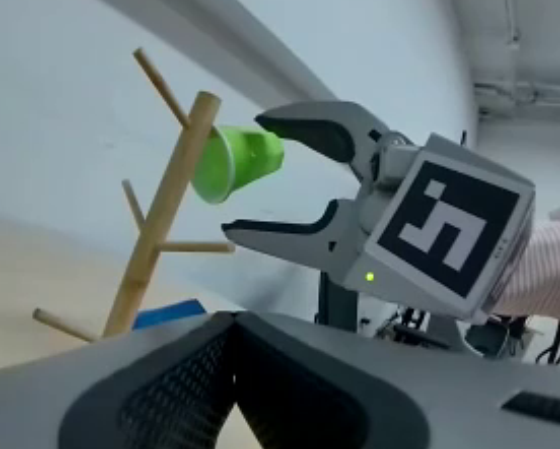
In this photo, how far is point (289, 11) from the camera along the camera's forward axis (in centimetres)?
78.6

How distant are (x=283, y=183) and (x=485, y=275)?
1157 mm

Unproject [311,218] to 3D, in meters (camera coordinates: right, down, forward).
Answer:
(0.151, -0.027, 1.494)

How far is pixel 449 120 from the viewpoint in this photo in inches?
94.74

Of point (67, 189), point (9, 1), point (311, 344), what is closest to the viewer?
point (311, 344)

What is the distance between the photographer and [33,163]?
0.58m

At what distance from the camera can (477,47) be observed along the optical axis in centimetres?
246.4

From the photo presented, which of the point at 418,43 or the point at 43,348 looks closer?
the point at 43,348

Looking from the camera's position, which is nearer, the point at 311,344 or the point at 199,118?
the point at 311,344

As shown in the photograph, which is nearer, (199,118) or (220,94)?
(199,118)

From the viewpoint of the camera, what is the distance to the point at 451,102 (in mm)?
2355

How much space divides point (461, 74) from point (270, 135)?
3.12 meters

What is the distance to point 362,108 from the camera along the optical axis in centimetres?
21.1

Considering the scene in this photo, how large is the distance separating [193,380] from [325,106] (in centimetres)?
20.0

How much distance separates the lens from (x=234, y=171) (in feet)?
0.77

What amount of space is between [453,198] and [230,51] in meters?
0.93

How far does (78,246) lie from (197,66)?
609 millimetres

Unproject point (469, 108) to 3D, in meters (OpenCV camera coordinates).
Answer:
(2.156, -1.183, 3.039)

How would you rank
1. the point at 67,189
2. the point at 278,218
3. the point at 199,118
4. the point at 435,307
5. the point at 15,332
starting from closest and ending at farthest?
1. the point at 435,307
2. the point at 199,118
3. the point at 15,332
4. the point at 67,189
5. the point at 278,218

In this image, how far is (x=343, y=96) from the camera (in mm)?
1120

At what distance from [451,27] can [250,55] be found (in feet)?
7.05

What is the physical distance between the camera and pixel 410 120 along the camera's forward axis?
5.579 ft

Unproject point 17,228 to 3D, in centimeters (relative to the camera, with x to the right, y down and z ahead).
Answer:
(-60.2, 4.0, 57.2)
